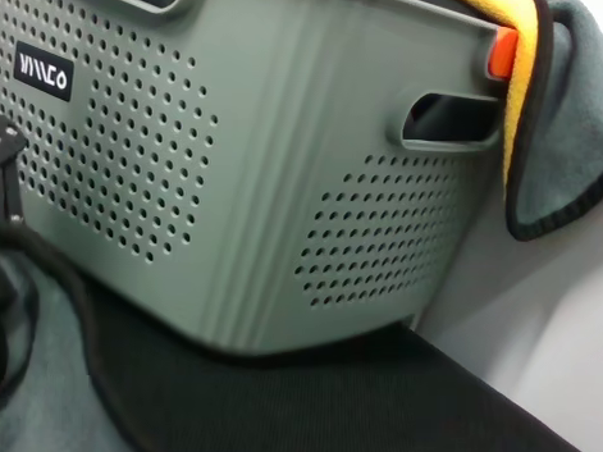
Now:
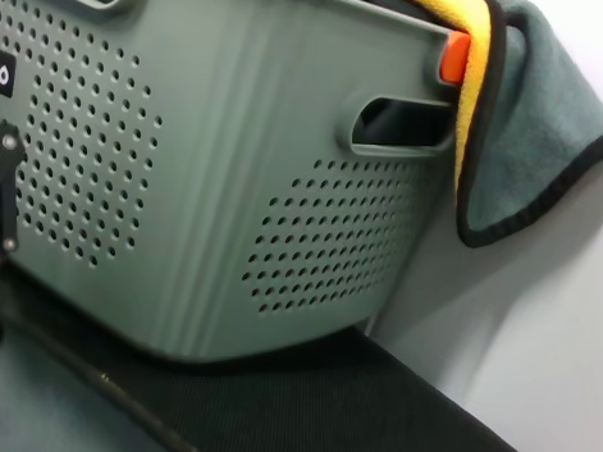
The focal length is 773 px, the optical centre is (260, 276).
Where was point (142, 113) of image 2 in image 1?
[198, 113]
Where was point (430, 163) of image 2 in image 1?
[478, 158]
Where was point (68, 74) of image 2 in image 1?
[125, 77]
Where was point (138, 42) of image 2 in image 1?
[194, 44]
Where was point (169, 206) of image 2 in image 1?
[224, 203]
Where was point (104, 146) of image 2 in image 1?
[160, 146]
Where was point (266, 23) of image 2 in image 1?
[320, 22]
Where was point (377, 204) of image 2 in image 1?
[425, 199]
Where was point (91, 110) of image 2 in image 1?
[148, 112]
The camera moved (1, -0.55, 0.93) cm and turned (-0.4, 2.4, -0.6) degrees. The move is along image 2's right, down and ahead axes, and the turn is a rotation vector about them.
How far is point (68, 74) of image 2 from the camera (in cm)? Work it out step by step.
In image 1: (125, 77)
Lens distortion: small
Corrected for the turn = (125, 77) rotated by (0.4, -2.4, 0.6) degrees = (93, 68)
Disparity in x = 93 - 68 = 25 px
Pixels from centre = 93 - 260 = -167 px
Depth = (focal length * move right - pixels from centre * move ahead) / disparity = (773 * 1 - (-167) * 0.93) / 25 = (773 - (-155.31)) / 25 = 928.31 / 25 = 37.1 cm
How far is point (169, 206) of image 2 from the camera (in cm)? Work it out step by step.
In image 1: (224, 203)
Lens distortion: small
Corrected for the turn = (224, 203) rotated by (0.4, -2.4, 0.6) degrees = (192, 197)
Disparity in x = 192 - 169 = 23 px
Pixels from centre = 192 - 260 = -68 px
Depth = (focal length * move right - pixels from centre * move ahead) / disparity = (773 * 1 - (-68) * 0.93) / 23 = (773 - (-63.24)) / 23 = 836.24 / 23 = 36.4 cm
